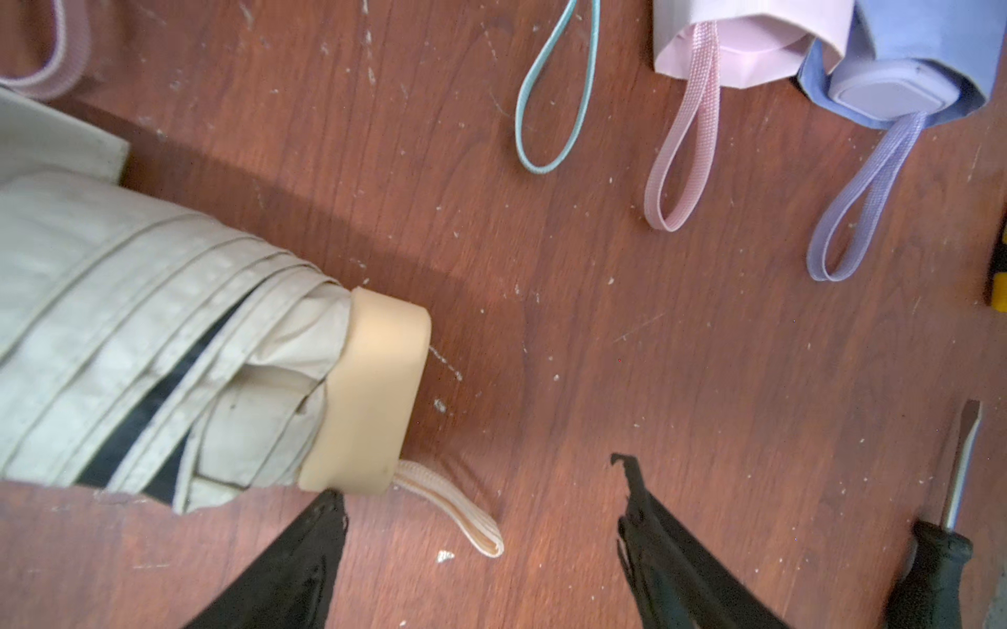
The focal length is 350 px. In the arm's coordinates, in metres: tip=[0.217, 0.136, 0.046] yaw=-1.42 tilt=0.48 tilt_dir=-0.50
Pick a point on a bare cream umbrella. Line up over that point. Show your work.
Bare cream umbrella: pixel (163, 337)
Spot straight below the gripper: (462, 446)
Gap right in the picture ≈ -0.070 m
Gap up in the picture ≈ 0.048 m
Picture right, in the arm's axes = (cos(yaw), sin(yaw)) = (cos(-1.42), sin(-1.42)) = (0.150, -0.989)
Picture up, in the arm's axes = (-sin(yaw), cos(yaw)) = (0.989, 0.150)
Move = gap right × picture right + gap up × picture up = -0.070 × (0.150, -0.989) + 0.048 × (0.989, 0.150) = (0.037, 0.076) m
Goal = tip + move = (0.217, 0.136) + (0.037, 0.076) = (0.254, 0.212) m
Length of the move = √(0.037² + 0.076²) = 0.085 m
Lined up before moving (within 0.02 m)? 0.085 ≥ 0.02, so no
